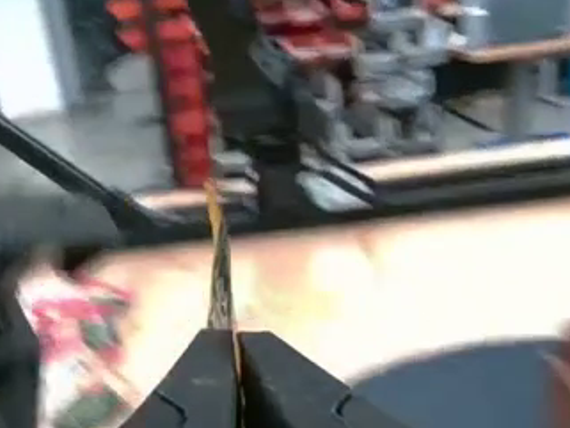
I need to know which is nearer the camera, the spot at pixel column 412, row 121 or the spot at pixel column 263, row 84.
The spot at pixel column 263, row 84
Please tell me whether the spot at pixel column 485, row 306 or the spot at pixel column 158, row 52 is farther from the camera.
The spot at pixel column 158, row 52
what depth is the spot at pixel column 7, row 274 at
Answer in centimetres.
15.0 cm
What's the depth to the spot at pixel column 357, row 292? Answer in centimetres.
43.8 cm
